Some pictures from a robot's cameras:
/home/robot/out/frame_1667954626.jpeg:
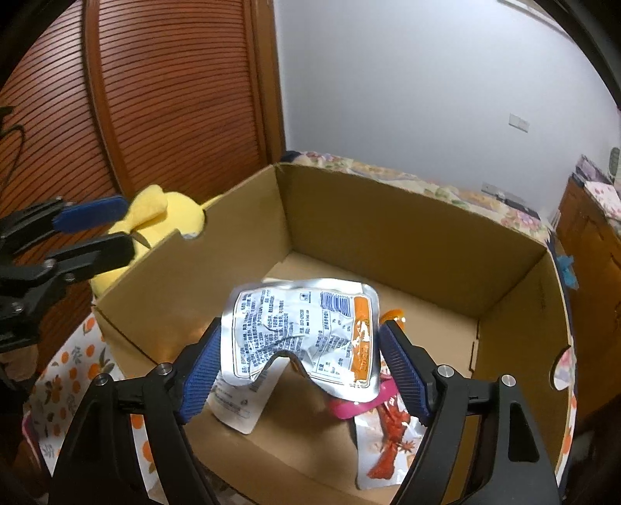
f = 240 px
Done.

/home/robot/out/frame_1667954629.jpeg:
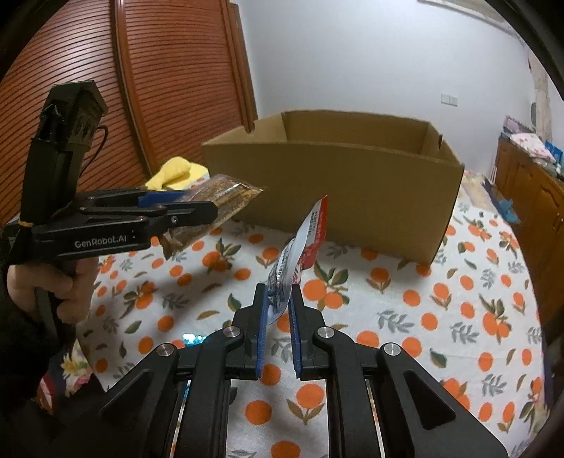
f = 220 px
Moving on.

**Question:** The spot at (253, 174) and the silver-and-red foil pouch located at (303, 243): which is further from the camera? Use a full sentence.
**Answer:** Comparing the spot at (253, 174) with the silver-and-red foil pouch located at (303, 243), the object at greater depth is the spot at (253, 174).

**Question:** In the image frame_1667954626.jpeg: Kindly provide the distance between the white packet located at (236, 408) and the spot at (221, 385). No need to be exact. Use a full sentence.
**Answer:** Between the white packet located at (236, 408) and the spot at (221, 385), the distance is 1 in.

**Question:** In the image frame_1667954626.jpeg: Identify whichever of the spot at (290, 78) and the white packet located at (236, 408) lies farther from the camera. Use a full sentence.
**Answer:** Checking the spot at (290, 78) against the white packet located at (236, 408), the farther from the camera turns out to be the spot at (290, 78).

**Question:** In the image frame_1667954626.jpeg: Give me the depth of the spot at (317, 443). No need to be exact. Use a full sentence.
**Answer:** In camera coordinates, the spot at (317, 443) has a depth of 6 in.

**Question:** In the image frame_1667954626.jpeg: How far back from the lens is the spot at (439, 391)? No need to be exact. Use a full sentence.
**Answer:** Looking through the camera, the spot at (439, 391) is about 2 in away.

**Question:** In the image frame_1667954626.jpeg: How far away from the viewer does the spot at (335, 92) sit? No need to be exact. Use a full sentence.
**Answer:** The z-distance from the camera to the spot at (335, 92) is 61 in.

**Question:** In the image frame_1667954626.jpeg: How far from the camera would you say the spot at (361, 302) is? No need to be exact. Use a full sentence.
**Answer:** The depth at the spot at (361, 302) is 5 in.

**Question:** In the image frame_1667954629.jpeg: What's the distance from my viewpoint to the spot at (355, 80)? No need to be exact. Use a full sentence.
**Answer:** The distance between the lens and the spot at (355, 80) is 58 in.

